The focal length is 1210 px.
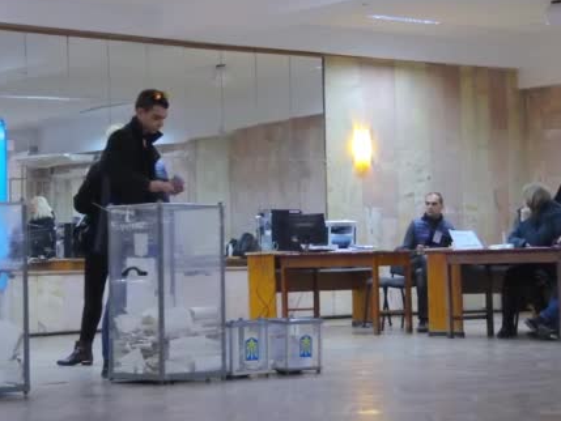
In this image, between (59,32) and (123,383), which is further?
(59,32)

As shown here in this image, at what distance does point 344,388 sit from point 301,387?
27cm

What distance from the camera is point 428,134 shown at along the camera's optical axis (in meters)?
15.5

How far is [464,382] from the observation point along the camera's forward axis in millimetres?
6807

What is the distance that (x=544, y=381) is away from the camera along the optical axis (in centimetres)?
682

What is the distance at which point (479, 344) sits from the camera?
997 centimetres

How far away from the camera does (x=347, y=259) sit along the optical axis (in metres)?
11.7

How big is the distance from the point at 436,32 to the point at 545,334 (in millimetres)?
5840

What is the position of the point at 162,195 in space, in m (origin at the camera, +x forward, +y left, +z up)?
(7.38, 0.72, 0.09)

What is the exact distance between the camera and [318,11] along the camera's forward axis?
40.6ft

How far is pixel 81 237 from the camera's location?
24.9 feet

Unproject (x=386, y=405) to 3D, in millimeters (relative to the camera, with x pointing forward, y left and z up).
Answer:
(5739, -500, -924)

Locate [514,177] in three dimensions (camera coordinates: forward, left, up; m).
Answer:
(16.17, -3.11, 0.44)

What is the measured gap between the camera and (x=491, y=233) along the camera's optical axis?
15.9 metres

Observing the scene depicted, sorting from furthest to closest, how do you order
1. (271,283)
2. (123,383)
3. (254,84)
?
(254,84) → (271,283) → (123,383)

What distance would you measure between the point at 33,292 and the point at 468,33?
648 cm

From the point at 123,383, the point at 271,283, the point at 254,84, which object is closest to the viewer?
the point at 123,383

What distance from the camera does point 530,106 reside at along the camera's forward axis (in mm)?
16281

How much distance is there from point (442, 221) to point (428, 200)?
27 cm

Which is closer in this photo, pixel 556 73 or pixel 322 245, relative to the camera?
pixel 322 245

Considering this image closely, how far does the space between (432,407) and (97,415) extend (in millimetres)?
1550

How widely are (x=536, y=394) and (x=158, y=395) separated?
1.95m
